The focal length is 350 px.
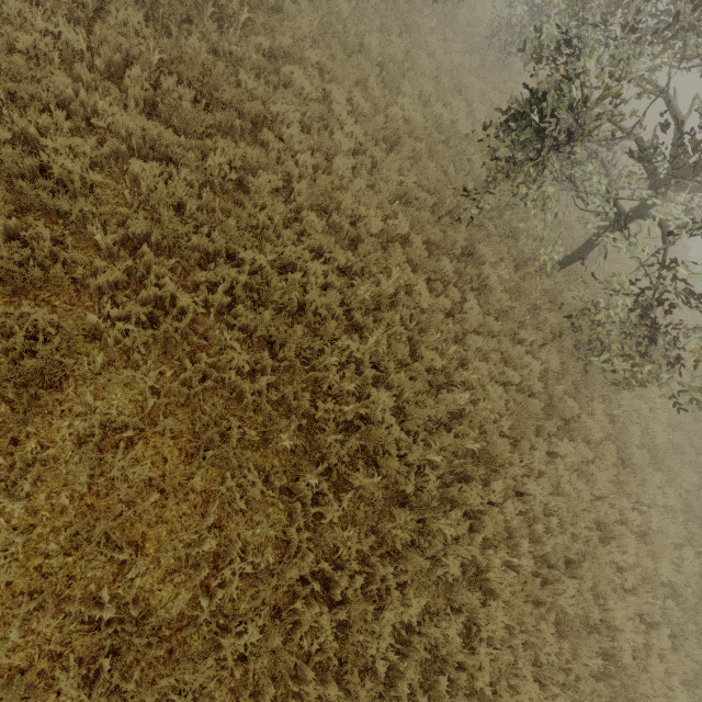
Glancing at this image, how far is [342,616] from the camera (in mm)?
4438

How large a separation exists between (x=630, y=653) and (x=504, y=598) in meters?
3.06

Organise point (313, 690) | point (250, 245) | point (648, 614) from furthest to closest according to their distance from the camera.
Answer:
1. point (648, 614)
2. point (250, 245)
3. point (313, 690)

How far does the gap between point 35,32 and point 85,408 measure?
231 inches

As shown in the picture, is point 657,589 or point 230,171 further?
point 657,589

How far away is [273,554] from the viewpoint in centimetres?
452

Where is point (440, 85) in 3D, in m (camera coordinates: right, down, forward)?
(2.85, -8.47, 11.18)

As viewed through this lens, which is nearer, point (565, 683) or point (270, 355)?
point (270, 355)

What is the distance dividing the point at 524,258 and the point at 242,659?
11.1 meters

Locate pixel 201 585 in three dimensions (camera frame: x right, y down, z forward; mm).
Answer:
(-1720, 2690, 4031)

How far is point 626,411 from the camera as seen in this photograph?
10.4 metres

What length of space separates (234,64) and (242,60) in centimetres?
21

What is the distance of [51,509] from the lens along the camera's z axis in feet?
12.0

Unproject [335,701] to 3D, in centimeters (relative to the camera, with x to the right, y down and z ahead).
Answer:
(-19, 416, 416)

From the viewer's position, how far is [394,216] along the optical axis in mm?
8273

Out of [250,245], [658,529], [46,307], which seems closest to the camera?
[46,307]

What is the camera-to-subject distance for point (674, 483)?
31.9ft

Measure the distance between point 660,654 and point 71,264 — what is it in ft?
41.8

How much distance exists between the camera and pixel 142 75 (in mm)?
5934

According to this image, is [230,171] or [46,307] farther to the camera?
[230,171]

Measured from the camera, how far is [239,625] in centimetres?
407

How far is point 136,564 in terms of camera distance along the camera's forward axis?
3.82 meters

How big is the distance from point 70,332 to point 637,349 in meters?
10.5
